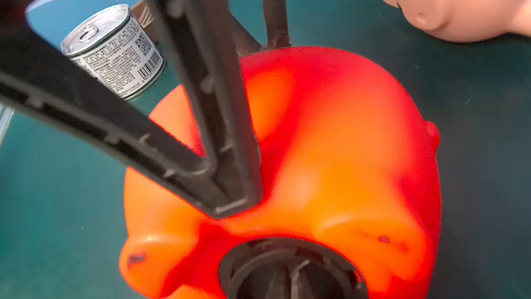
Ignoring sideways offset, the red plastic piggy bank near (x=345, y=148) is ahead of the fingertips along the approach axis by 0.6 centimetres.
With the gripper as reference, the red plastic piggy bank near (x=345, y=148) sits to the right.
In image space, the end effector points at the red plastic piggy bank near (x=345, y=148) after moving up.
